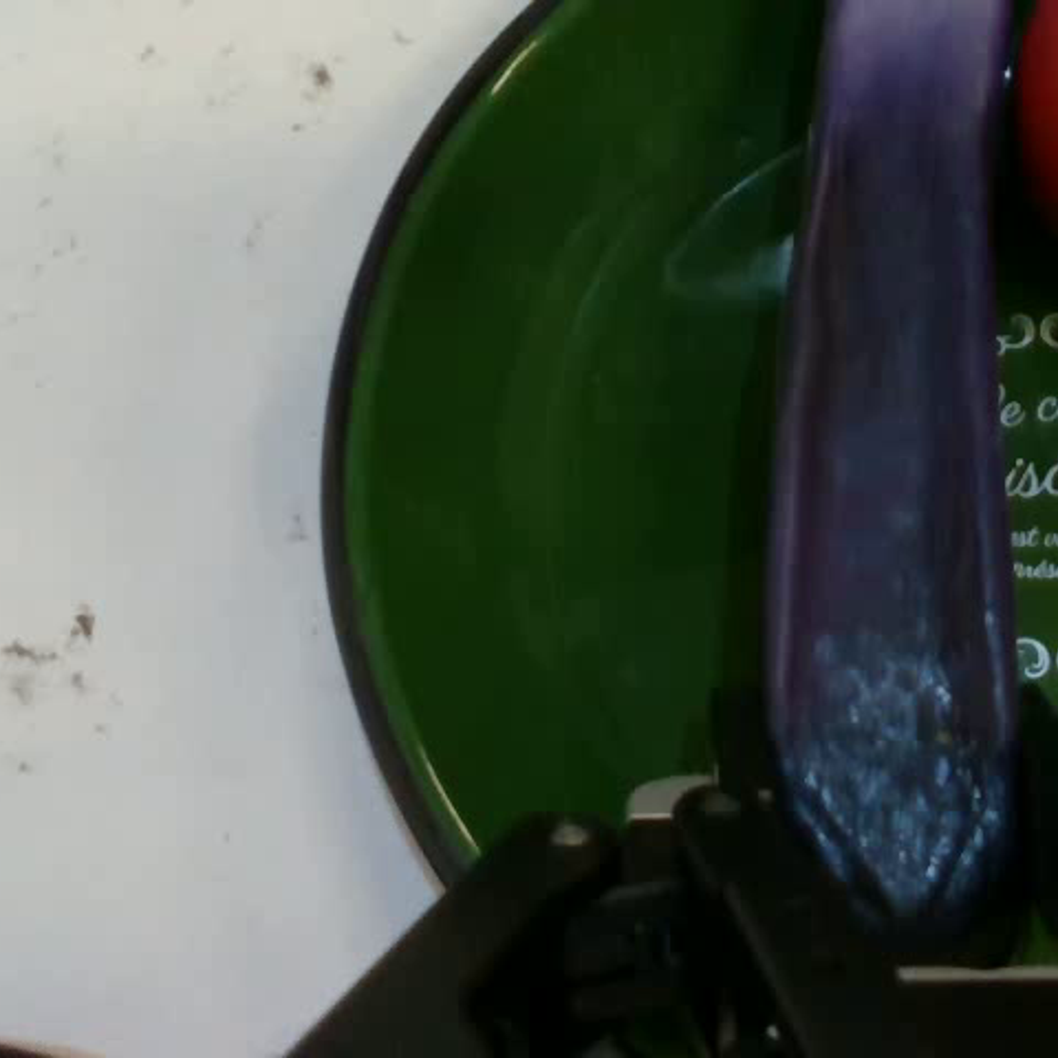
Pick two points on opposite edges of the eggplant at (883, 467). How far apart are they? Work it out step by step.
Actual span ≈ 3.0 cm
Edge pixels: (776, 467), (1001, 467)
Span in pixels = 1001 - 776 = 225 px
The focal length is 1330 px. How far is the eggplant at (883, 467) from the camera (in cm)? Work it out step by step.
Distance from the camera = focal length × actual span / span in pixels = 1330 × 3.0 / 225 = 17.7 cm
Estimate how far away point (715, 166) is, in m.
0.245
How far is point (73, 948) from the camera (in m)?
0.220
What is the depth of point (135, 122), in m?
0.264
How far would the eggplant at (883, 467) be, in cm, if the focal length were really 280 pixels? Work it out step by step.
Distance from the camera = focal length × actual span / span in pixels = 280 × 3.0 / 225 = 3.7 cm
